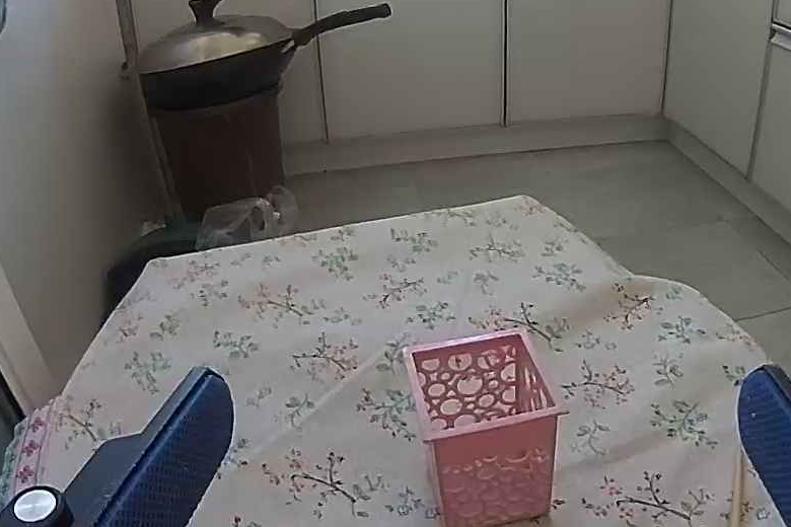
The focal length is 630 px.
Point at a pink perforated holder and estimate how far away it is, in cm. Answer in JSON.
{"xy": [502, 465], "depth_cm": 32.6}
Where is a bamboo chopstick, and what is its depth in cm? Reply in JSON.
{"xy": [739, 487], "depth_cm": 36.2}
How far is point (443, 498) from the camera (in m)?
0.33
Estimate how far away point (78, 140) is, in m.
0.85
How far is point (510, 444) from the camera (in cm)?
31.7
